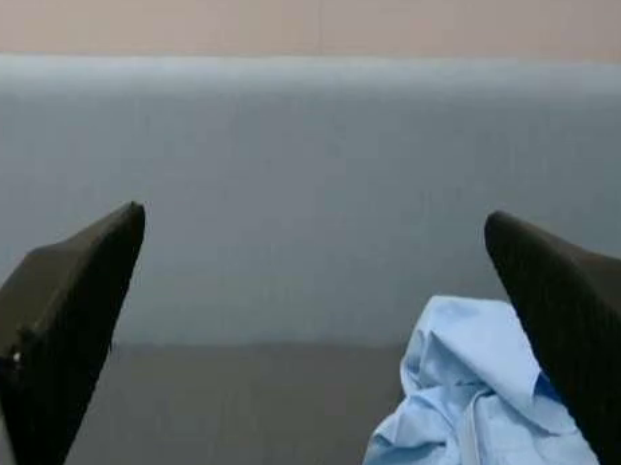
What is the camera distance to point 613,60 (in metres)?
0.769

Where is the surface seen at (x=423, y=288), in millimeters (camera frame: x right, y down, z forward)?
(192, 72, 765)

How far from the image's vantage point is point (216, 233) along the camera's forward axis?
0.710m

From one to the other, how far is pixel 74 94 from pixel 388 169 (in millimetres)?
494

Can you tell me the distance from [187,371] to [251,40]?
410mm

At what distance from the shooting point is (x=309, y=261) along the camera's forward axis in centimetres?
73.5

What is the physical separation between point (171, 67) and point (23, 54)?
0.269m

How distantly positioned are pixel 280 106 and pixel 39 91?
37.0 cm

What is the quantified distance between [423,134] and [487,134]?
102mm

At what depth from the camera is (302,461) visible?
504 mm

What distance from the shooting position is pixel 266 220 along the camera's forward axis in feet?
2.325

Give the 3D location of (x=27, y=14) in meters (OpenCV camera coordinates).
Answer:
(-0.465, -0.269, 0.672)

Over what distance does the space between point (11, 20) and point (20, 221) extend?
249 mm

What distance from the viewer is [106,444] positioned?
0.513 m

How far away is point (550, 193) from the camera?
73.7 centimetres

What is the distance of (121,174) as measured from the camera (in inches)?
26.42

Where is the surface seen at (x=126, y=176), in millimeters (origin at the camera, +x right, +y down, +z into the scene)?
(-294, -67, 672)

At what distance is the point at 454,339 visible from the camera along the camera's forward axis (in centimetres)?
52.5
